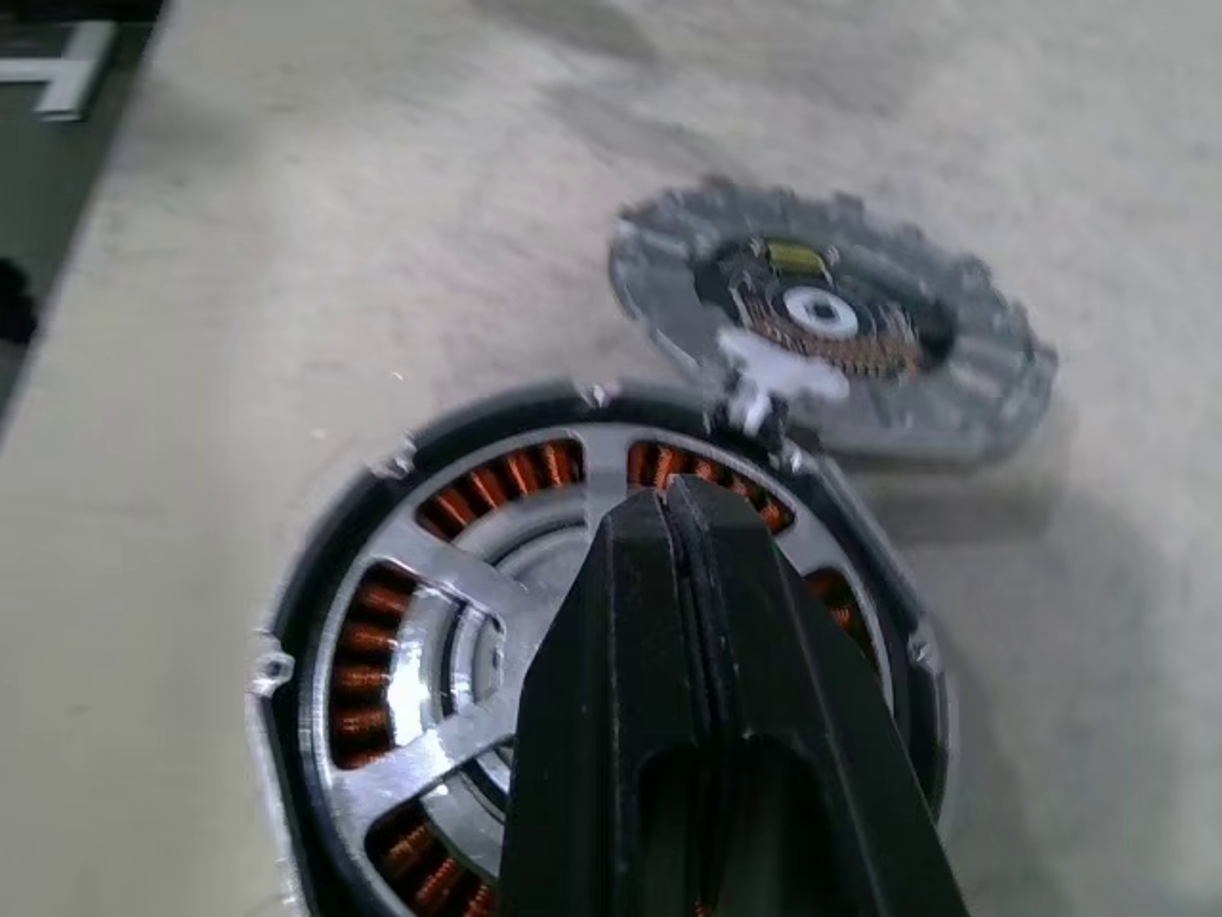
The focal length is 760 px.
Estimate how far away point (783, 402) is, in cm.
12.9
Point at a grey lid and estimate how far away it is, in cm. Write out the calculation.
Pixel: (884, 335)
Edges: (621, 214), (1036, 421)
Size in the image = √((1036 − 621)² + (421 − 214)²) = 464 px
Actual size ≈ 9.8 cm
Depth = focal length × actual size ÷ size in the image = 760 × 9.8 ÷ 464 = 16.1 cm
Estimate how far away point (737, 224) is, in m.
0.18
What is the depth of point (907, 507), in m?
0.15
